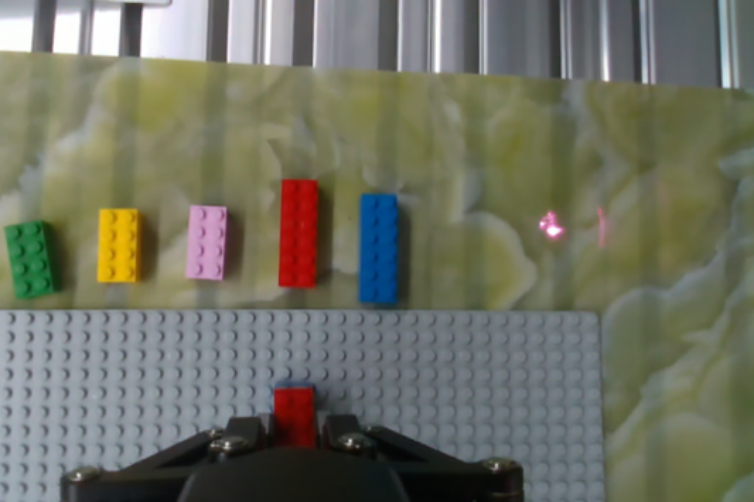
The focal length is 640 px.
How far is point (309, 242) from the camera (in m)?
0.269
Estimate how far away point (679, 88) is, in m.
0.293
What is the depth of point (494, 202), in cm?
28.4
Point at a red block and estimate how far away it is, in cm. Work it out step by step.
Position in the image: (299, 190)
Edge pixels: (297, 286), (300, 180)
Apparent span = sqrt((300 - 297)^2 + (286 - 180)^2) = 106 px
True span ≈ 4.5 cm
Distance = focal length * true span / apparent span = 640 * 4.5 / 106 = 27.2 cm
